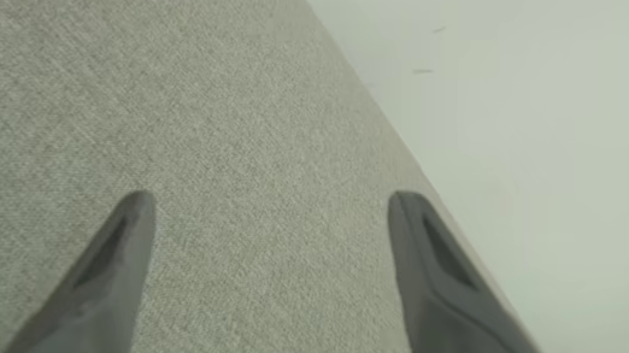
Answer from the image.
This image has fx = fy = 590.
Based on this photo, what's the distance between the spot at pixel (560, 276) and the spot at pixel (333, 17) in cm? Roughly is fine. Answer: 43 centimetres
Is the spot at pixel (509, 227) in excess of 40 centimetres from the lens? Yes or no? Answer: Yes
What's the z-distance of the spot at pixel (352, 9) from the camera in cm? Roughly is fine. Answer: 57 centimetres
